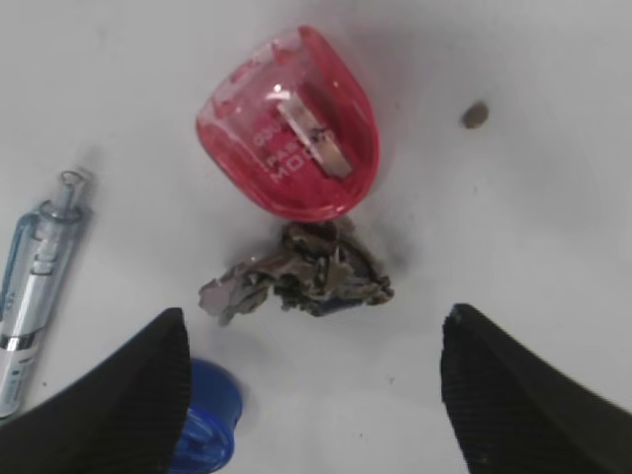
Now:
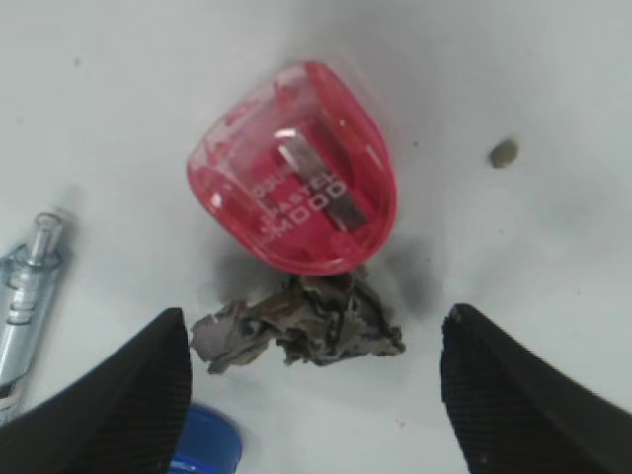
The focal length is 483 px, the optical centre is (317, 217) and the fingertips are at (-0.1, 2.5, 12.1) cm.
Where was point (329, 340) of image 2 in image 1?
[318, 282]
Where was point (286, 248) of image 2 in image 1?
[282, 194]
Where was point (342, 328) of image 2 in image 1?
[329, 271]
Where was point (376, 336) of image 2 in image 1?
[366, 283]
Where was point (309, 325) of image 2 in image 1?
[299, 269]
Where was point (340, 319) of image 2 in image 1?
[327, 263]
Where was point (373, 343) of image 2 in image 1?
[363, 287]
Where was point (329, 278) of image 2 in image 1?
[318, 231]
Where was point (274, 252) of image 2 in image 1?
[271, 199]
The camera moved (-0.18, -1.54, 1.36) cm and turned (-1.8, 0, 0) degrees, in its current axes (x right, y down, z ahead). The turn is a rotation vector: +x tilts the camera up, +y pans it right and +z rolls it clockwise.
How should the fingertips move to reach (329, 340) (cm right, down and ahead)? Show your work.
Same point in image 1: (318, 282)
Lens distortion: small
Corrected for the turn = (318, 282) rotated by (1.8, 0, 0) degrees = (318, 267)
Parallax in y = 267 - 340 = -73 px
Pixels from centre = 267 - 217 = 50 px
Depth = (focal length · move down - pixels from centre · move ahead) / parallax = (483 · (-1.54) - 50 · 1.36) / (-73) = (-743.82 - 68) / (-73) = -811.82 / (-73) = 11.1 cm
Right of the camera = (x - centre x) · depth / focal length = (329 - 317) · 11.1 / 483 = 0.3 cm
Down from the camera = (y - centre y) · depth / focal length = (340 - 217) · 11.1 / 483 = 2.8 cm
Offset = (right, down, depth) - fingertips = (0.3, 2.8, 11.1) - (-0.1, 2.5, 12.1) = (0.4, 0.3, -1.0) cm
Between the fingers? yes
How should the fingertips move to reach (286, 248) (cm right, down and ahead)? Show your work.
Same point in image 1: (282, 194)
Lens distortion: small
Corrected for the turn = (282, 194) rotated by (1.8, 0, 0) degrees = (282, 179)
Parallax in y = 179 - 248 = -69 px
Pixels from centre = 179 - 217 = -38 px
Depth = (focal length · move down - pixels from centre · move ahead) / parallax = (483 · (-1.54) - (-38) · 1.36) / (-69) = (-743.82 - (-51.68)) / (-69) = -692.14 / (-69) = 10.0 cm
Right of the camera = (x - centre x) · depth / focal length = (286 - 317) · 10.0 / 483 = -0.6 cm
Down from the camera = (y - centre y) · depth / focal length = (248 - 217) · 10.0 / 483 = 0.6 cm
Offset = (right, down, depth) - fingertips = (-0.6, 0.6, 10.0) - (-0.1, 2.5, 12.1) = (-0.5, -1.9, -2.1) cm
Between the fingers? no
